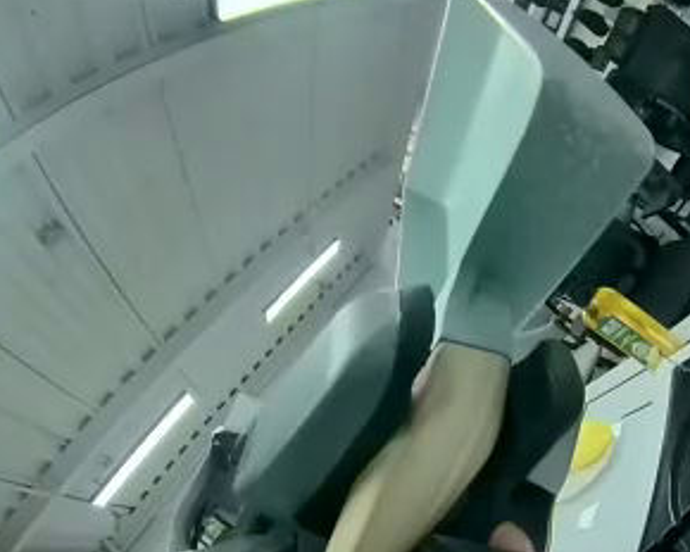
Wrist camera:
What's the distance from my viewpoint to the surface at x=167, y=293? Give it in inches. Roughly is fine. About 100 inches.
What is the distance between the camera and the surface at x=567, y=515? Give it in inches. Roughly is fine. Roughly 14 inches.
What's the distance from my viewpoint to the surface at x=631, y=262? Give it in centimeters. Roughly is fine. 133 centimeters.
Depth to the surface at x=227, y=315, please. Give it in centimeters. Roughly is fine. Roughly 311 centimeters.
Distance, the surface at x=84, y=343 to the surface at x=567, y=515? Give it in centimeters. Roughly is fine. Straight line: 261 centimeters.
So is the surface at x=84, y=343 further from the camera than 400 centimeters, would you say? no
